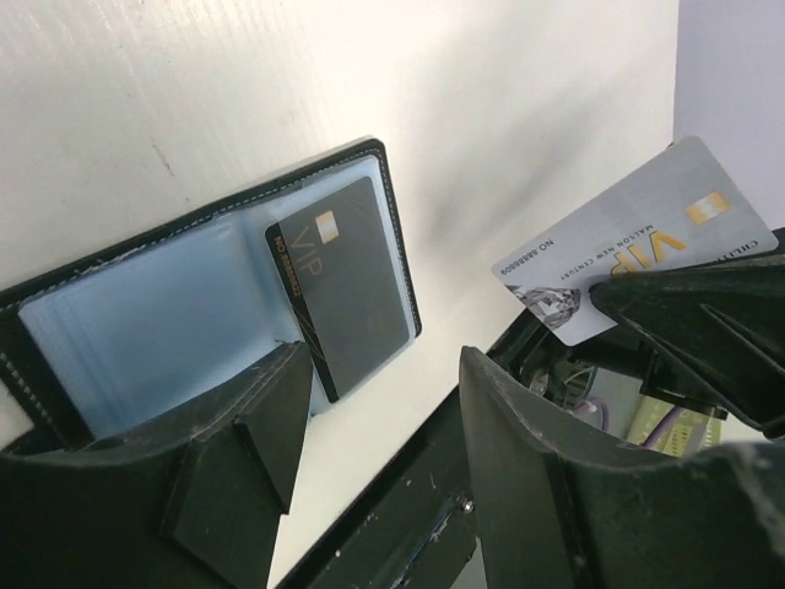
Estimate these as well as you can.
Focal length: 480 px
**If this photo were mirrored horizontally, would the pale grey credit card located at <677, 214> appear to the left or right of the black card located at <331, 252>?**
left

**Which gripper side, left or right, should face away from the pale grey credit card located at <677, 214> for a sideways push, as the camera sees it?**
left

